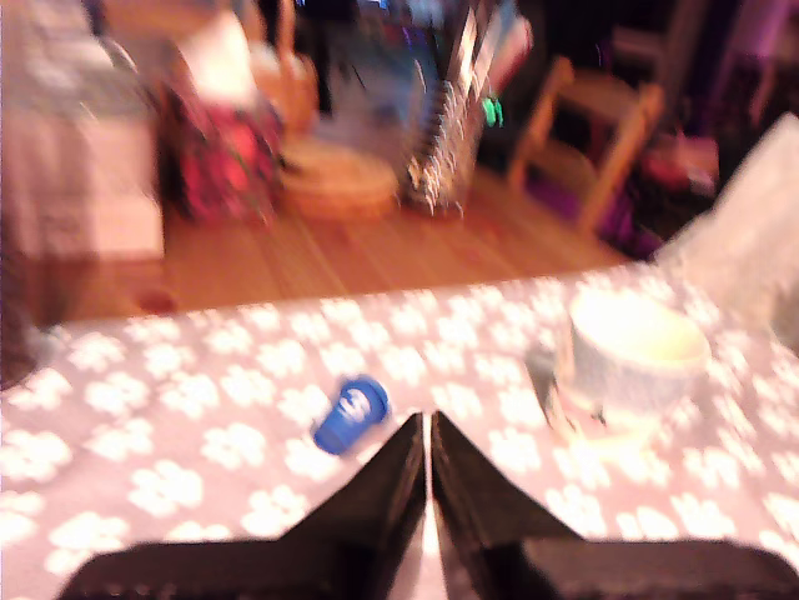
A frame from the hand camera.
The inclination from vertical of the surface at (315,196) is 5°.
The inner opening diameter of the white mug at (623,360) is 7.7 centimeters.
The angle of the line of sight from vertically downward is 62°.
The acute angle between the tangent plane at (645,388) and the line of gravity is 5°.
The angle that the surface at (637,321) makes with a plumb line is 15°.
